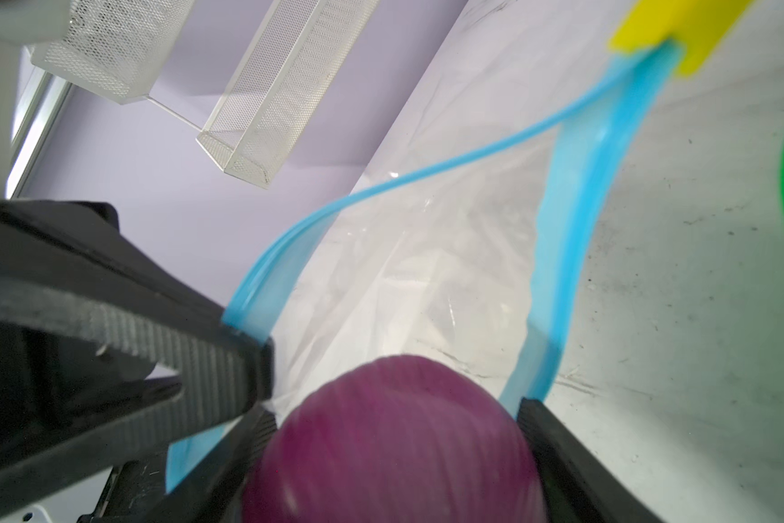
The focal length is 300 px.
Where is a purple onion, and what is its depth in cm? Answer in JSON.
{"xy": [324, 474], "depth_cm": 6.3}
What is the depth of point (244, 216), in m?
0.540
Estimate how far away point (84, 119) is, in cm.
41.1
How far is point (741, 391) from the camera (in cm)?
12.6
